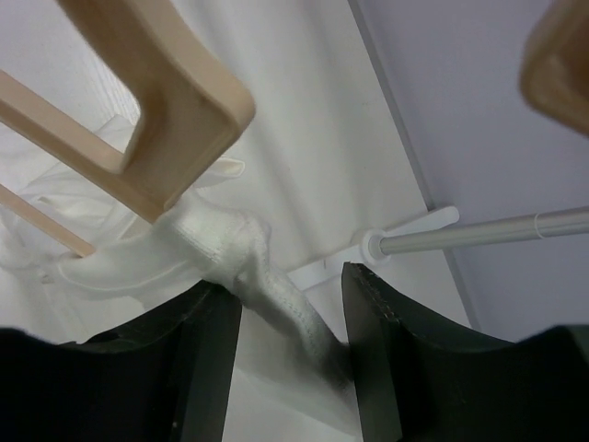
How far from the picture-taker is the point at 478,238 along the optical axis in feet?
1.207

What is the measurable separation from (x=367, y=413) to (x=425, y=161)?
57.6 centimetres

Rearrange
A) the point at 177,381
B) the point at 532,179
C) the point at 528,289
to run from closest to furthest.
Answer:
the point at 177,381 < the point at 532,179 < the point at 528,289

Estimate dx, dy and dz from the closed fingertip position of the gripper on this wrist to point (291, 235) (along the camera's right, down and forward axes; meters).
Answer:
(0.000, 0.000, 0.339)

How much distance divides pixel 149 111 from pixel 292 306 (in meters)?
0.074

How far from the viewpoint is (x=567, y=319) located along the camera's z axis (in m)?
0.525

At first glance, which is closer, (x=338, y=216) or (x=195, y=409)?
(x=195, y=409)

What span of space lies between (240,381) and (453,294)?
1.289 feet

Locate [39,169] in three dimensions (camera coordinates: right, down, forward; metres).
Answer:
(-0.255, -0.050, 0.362)

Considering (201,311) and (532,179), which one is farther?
(532,179)

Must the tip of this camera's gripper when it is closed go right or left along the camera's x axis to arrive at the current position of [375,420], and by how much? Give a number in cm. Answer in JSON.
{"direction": "right", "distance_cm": 2.1}

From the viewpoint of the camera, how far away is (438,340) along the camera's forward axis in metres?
0.068

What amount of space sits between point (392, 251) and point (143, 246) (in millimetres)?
406

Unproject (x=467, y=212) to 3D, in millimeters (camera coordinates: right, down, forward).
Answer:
(289, -12, 590)

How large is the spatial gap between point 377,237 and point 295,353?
0.410 meters

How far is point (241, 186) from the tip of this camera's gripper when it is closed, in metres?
0.325

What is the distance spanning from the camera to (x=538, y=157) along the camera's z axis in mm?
471

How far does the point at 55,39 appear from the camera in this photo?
0.379m

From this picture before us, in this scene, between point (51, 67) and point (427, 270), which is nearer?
point (51, 67)

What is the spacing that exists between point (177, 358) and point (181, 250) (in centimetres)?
4.7

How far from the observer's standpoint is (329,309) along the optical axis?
1.659ft

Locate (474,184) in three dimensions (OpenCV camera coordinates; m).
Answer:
(0.285, -0.054, 0.561)

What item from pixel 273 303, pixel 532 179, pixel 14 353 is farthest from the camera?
pixel 532 179

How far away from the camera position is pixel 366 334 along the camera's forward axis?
101mm

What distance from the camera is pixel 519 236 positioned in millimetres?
330

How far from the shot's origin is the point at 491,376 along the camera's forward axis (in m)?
0.043

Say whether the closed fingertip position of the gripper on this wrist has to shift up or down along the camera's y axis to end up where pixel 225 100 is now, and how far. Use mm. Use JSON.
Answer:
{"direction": "up", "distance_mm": 39}
